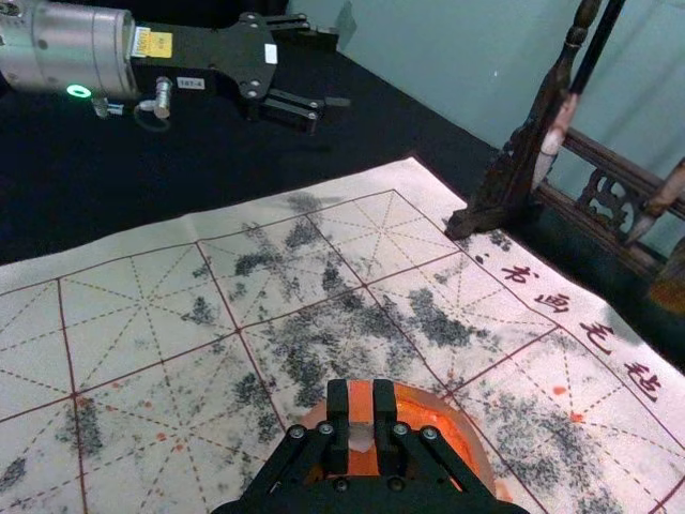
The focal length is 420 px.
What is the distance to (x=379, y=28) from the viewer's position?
2.020ft

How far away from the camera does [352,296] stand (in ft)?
1.017

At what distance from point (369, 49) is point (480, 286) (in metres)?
0.475

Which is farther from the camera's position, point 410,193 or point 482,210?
point 410,193

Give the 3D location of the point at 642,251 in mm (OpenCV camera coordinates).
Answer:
(199, -4, 274)

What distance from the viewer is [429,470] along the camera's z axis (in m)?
0.126

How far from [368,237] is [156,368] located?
192 mm

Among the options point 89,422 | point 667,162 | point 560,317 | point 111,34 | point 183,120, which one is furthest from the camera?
point 183,120

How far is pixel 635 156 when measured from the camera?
1.218ft

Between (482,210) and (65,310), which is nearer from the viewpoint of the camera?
(65,310)

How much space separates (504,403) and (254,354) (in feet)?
0.514

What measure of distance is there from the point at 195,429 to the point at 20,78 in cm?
24.3

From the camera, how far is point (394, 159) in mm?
461

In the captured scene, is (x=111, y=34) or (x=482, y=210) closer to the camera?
(x=111, y=34)

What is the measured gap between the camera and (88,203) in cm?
36.7

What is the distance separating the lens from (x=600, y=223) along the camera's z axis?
29.3 cm

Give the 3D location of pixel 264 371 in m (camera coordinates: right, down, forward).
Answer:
(-0.046, 0.070, 0.260)

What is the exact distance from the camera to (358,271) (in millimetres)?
329

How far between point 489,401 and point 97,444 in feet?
0.728

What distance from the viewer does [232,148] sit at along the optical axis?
17.84 inches

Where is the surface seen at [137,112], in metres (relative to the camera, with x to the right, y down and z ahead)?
(-0.135, -0.096, 0.279)

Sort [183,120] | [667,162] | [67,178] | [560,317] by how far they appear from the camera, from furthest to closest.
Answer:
[183,120], [67,178], [667,162], [560,317]

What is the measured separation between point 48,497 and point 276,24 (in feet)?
1.067
